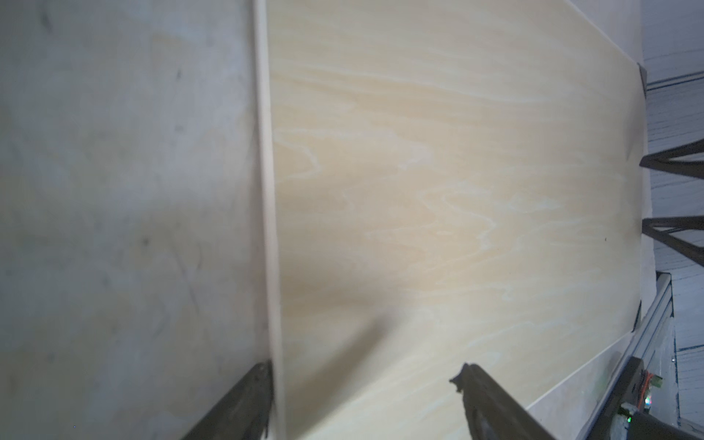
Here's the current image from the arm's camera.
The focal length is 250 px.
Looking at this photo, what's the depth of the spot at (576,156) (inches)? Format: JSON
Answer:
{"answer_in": 8.4}
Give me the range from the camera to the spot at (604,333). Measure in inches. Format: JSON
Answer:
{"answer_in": 10.7}
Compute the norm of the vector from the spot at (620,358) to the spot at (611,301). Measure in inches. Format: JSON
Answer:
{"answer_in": 3.8}
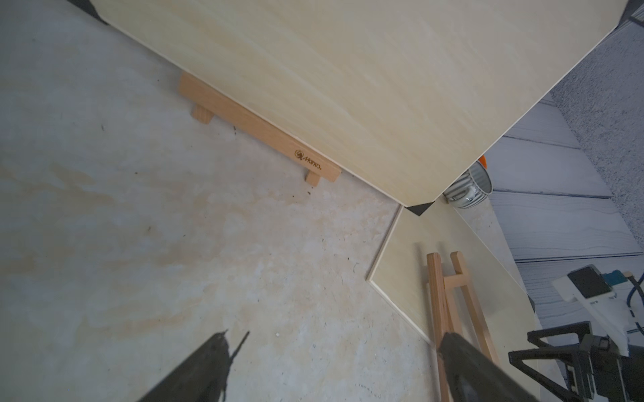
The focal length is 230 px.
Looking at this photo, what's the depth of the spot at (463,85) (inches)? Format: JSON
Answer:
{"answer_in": 9.3}
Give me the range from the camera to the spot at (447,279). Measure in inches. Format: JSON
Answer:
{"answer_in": 15.0}
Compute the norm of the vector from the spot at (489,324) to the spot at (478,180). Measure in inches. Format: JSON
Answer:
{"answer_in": 11.1}
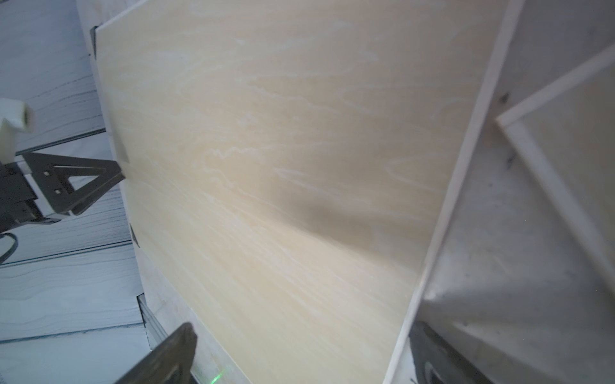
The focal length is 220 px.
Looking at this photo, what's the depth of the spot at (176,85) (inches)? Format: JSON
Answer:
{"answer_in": 7.0}
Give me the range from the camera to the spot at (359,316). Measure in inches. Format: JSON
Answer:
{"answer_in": 4.5}
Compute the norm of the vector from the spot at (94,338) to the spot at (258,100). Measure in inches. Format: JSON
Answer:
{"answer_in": 28.3}
